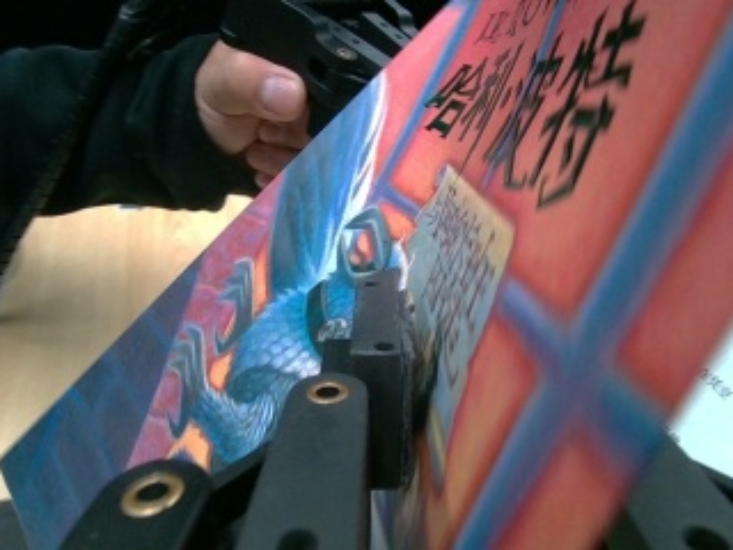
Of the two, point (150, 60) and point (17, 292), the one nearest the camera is point (150, 60).
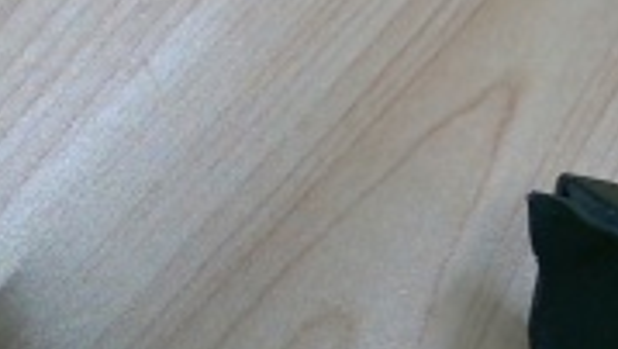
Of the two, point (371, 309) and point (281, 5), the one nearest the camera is point (371, 309).
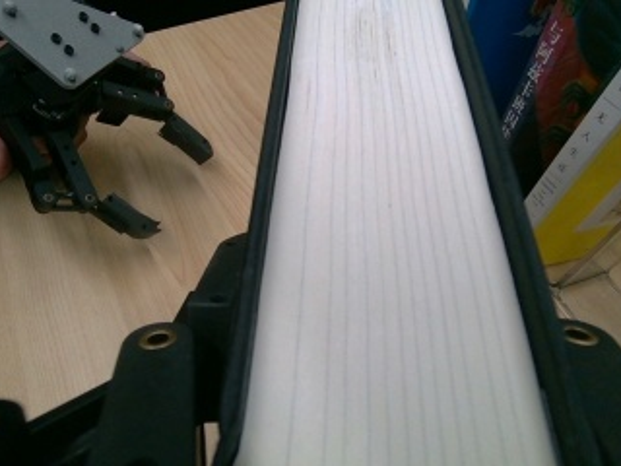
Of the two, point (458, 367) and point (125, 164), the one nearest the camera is point (458, 367).
